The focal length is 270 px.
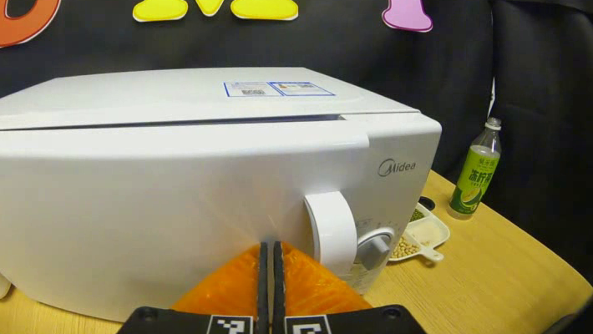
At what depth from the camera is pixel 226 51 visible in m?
0.487

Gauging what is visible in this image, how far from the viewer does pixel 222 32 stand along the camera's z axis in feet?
1.526

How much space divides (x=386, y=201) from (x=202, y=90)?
0.167 m

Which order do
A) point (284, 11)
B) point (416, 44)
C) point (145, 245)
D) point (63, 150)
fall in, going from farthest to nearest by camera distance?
point (416, 44), point (284, 11), point (145, 245), point (63, 150)

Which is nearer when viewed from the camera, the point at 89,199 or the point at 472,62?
the point at 89,199

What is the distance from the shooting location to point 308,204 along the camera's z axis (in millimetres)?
140

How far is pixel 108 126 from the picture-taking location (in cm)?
11.7

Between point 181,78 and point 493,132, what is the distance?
0.467 m

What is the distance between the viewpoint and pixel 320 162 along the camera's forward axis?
0.135 metres

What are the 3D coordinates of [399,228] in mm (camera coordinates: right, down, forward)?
(86, 60, 208)

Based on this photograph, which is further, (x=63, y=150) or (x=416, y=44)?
(x=416, y=44)

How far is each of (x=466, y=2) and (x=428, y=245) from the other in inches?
30.76

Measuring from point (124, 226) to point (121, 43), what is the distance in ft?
1.595

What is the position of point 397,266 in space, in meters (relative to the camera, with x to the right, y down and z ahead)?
(0.145, 0.167, 0.343)

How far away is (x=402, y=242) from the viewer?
1.232 feet

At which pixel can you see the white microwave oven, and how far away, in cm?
(178, 186), 11.6 cm

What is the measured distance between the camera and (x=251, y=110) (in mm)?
155

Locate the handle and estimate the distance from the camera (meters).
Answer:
[331, 230], 0.134 meters

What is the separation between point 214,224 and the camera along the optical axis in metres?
0.134

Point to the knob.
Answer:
[372, 246]
